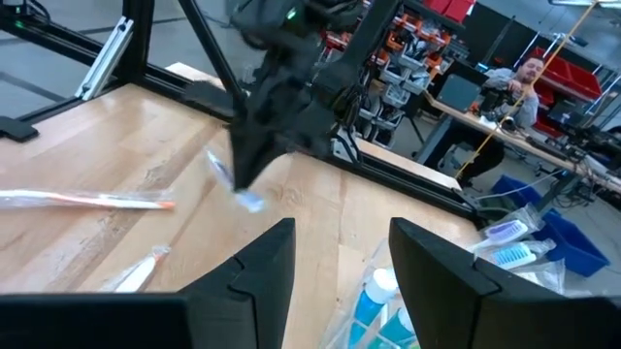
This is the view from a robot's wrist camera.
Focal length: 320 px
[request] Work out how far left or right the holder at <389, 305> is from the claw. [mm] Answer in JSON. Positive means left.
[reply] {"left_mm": -60}
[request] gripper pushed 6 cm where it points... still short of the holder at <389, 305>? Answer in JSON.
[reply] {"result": true}
